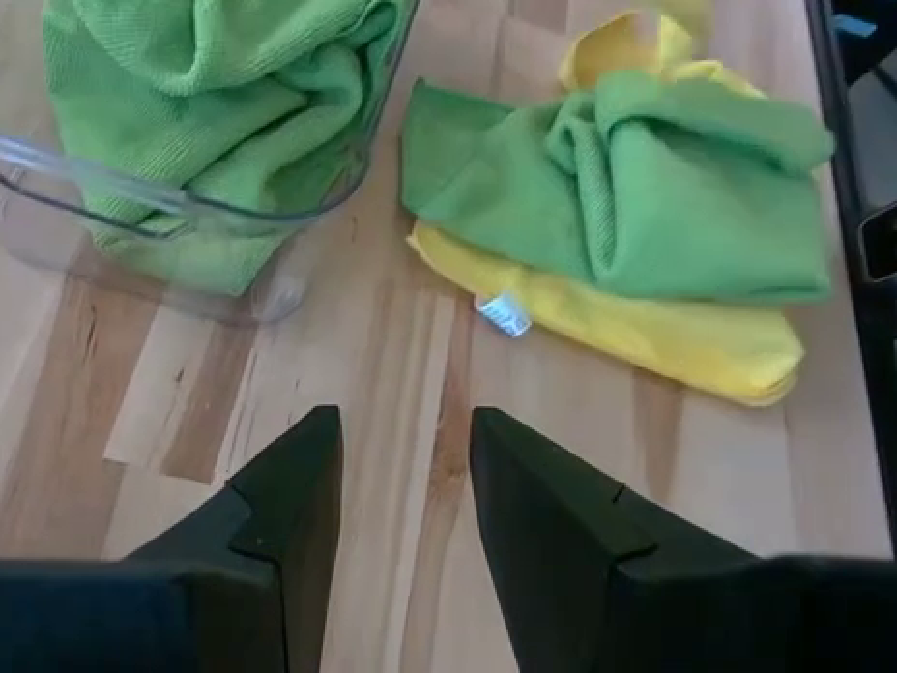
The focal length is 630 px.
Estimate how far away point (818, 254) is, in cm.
27.0
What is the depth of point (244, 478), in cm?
7.6
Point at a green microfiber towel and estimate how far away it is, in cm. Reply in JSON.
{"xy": [633, 186], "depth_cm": 27.5}
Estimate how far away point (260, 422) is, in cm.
26.2
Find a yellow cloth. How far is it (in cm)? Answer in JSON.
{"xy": [723, 347], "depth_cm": 29.3}
